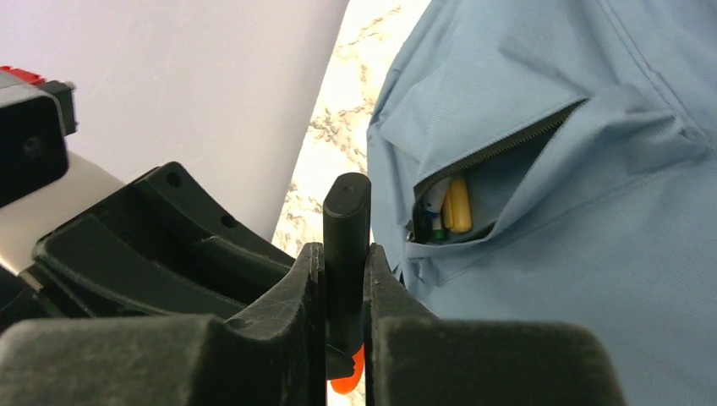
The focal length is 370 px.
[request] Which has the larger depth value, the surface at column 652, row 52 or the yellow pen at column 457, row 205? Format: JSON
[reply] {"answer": "yellow pen at column 457, row 205"}
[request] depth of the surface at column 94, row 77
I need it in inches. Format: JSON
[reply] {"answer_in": 21.2}
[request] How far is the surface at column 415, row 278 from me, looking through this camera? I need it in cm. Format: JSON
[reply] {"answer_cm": 33.9}
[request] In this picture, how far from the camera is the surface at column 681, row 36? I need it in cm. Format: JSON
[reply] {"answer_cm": 16.4}
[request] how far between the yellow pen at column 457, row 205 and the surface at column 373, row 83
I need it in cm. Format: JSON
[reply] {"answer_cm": 30.6}
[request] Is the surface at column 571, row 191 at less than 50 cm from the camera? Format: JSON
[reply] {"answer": true}
